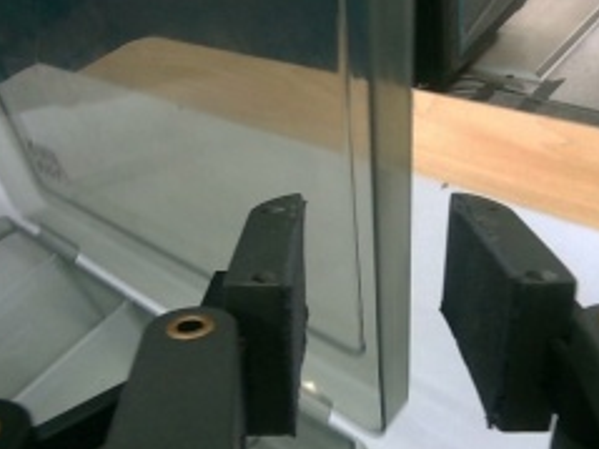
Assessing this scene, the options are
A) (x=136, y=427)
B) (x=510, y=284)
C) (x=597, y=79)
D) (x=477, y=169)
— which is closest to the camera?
(x=136, y=427)

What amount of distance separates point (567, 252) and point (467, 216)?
0.468 ft

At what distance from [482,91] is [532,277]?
165.1cm

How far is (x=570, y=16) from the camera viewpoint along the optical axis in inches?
71.72

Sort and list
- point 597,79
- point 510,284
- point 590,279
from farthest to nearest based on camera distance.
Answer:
point 597,79 > point 590,279 > point 510,284

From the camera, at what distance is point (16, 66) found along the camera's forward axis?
211mm

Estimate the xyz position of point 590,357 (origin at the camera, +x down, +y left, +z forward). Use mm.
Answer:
(17, -37, 66)

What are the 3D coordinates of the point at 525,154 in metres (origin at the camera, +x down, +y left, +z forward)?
(-0.039, -0.126, 0.298)

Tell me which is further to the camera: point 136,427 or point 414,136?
point 414,136

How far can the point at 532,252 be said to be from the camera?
8.2cm

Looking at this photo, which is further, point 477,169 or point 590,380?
point 477,169

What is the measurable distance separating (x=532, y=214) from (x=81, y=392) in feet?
0.629

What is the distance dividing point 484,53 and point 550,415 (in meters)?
1.857

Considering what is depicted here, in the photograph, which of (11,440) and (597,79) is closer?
(11,440)

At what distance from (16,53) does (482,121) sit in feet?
0.807

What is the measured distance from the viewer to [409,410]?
0.593 feet

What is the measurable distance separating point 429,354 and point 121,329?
10.9 centimetres

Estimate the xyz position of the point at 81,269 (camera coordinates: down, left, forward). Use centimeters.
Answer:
(1.7, 8.2, 21.1)

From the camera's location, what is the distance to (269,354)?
0.074m

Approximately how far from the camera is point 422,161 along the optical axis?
313 millimetres

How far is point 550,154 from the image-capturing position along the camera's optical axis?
0.293 m

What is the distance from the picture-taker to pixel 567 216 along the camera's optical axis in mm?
257

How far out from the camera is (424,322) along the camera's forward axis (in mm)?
206
